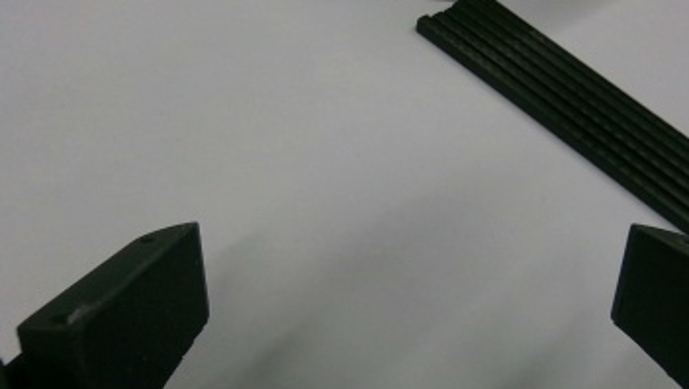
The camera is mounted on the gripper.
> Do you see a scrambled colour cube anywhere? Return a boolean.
false
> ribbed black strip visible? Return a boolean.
true
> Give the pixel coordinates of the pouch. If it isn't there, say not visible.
not visible
